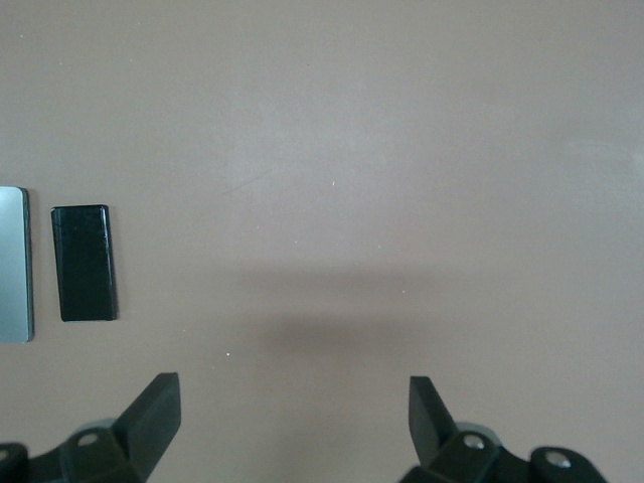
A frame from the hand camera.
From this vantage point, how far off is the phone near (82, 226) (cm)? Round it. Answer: 51 centimetres.
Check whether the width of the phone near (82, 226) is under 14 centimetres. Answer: Yes.
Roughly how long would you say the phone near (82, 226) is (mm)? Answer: 153 millimetres.
